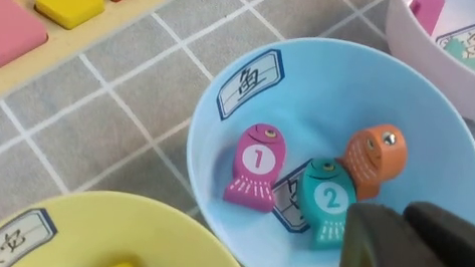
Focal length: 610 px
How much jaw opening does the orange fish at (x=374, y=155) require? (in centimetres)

2.9 centimeters

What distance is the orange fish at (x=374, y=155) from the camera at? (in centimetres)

25.9 centimeters

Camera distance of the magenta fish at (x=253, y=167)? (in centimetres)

27.6 centimeters

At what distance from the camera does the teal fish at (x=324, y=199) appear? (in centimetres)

27.2 centimeters

